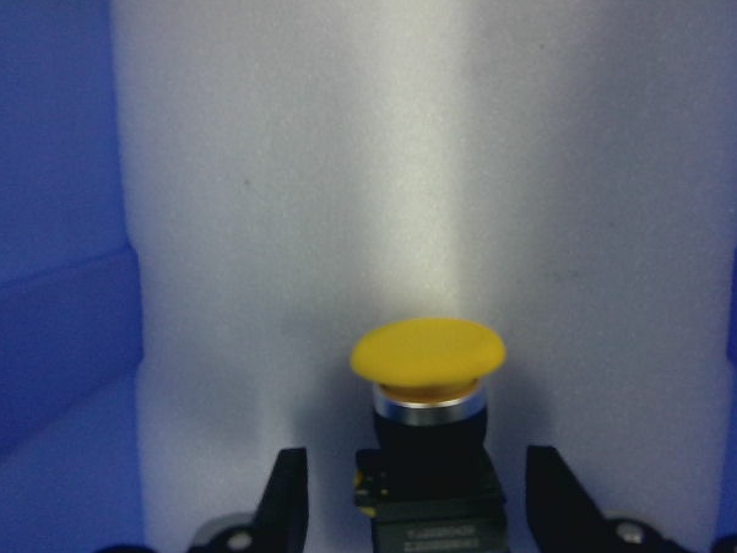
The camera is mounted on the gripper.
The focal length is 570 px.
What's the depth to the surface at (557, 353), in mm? 167
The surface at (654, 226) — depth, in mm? 161
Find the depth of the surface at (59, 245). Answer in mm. 128
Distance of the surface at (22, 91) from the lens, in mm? 116
